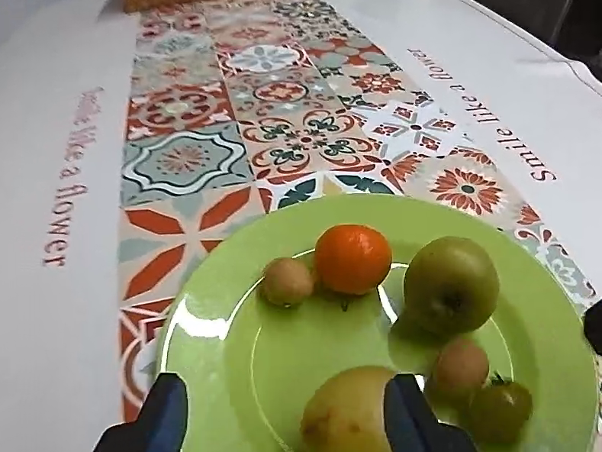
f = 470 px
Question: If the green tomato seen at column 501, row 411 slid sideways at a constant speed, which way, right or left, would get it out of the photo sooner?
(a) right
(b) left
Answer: a

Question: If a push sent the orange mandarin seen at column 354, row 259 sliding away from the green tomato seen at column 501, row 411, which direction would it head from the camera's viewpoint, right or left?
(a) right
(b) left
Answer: b

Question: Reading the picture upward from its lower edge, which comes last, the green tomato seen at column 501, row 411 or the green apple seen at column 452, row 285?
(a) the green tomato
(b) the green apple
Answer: b

